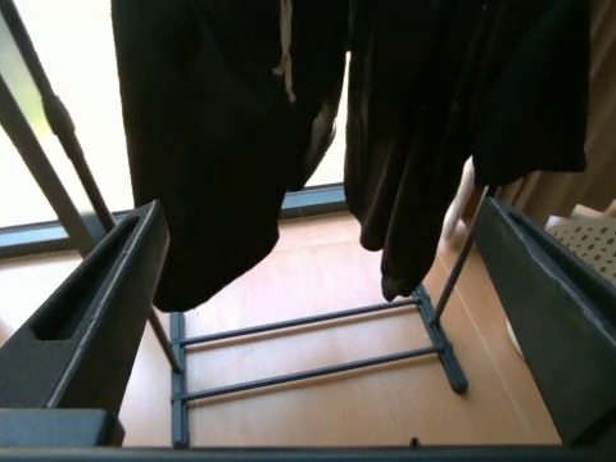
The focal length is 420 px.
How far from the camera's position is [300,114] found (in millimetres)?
554

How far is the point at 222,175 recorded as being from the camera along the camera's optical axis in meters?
0.552

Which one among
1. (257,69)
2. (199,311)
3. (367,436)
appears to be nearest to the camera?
(257,69)

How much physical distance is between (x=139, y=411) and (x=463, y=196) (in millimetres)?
1139

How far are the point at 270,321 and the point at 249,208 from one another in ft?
2.458

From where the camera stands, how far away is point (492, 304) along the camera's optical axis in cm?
133.3

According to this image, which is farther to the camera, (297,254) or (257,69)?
(297,254)

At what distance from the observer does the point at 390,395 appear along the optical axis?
114.3 cm

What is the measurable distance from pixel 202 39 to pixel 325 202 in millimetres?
1174

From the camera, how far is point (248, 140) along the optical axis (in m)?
0.528

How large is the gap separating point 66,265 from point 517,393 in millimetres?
1482

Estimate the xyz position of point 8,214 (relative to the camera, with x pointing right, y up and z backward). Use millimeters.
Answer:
(-1041, 56, -1400)

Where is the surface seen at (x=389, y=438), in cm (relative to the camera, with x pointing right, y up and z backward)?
(20.8, -53.1, -106.9)

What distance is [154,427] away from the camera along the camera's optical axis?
1098 millimetres

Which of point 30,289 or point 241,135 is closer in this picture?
point 241,135

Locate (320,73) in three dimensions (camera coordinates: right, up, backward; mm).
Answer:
(15, 201, -532)

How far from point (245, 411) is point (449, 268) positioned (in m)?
0.796

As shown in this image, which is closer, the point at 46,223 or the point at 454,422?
the point at 454,422

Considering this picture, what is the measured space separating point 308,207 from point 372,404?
29.31 inches

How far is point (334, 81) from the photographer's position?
0.558 m

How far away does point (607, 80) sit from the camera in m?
1.034

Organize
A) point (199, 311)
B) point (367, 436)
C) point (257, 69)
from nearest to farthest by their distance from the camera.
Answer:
point (257, 69)
point (367, 436)
point (199, 311)

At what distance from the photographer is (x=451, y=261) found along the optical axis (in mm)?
1443
